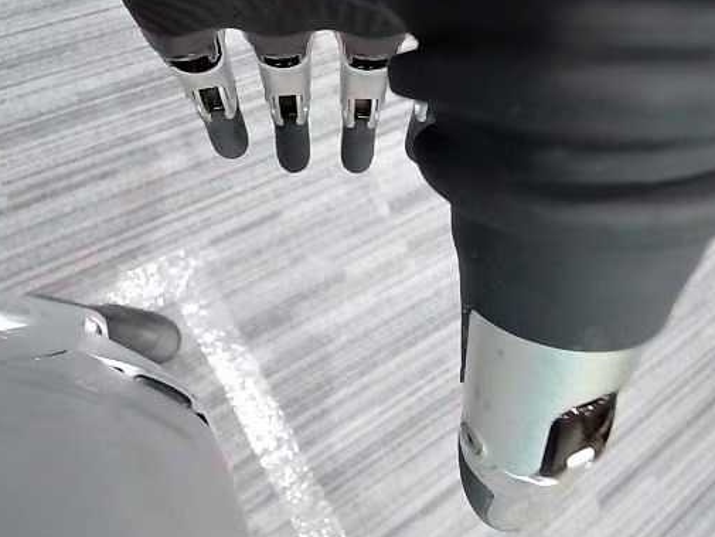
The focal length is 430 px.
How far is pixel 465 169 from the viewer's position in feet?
0.225

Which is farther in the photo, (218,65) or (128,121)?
(128,121)

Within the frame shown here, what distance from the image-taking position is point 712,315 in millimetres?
866

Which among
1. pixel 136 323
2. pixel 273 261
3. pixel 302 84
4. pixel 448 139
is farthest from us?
pixel 273 261

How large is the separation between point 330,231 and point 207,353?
24.5 cm

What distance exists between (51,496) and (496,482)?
149 millimetres

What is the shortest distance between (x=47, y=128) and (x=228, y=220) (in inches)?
9.46

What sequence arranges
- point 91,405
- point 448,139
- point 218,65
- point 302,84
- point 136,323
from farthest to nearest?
point 136,323
point 91,405
point 302,84
point 218,65
point 448,139

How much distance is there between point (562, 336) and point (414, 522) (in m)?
0.684

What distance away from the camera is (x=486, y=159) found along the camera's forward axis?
65mm

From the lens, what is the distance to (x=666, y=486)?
0.805 metres

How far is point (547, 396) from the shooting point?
0.086 meters

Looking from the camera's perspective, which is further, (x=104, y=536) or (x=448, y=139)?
(x=104, y=536)

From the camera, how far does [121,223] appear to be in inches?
20.69

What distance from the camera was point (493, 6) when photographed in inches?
2.03

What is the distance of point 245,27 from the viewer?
93 millimetres

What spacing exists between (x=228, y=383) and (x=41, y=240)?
11.49 inches

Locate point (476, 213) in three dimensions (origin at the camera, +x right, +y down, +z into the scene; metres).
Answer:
(0.019, -0.009, 0.071)

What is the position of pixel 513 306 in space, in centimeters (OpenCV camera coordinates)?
(2.8, 0.7, 7.8)

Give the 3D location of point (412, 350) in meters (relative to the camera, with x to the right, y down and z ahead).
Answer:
(0.085, 0.127, 0.667)

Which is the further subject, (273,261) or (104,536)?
(273,261)

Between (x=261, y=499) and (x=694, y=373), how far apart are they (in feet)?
2.693

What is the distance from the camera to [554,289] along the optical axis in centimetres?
7.3
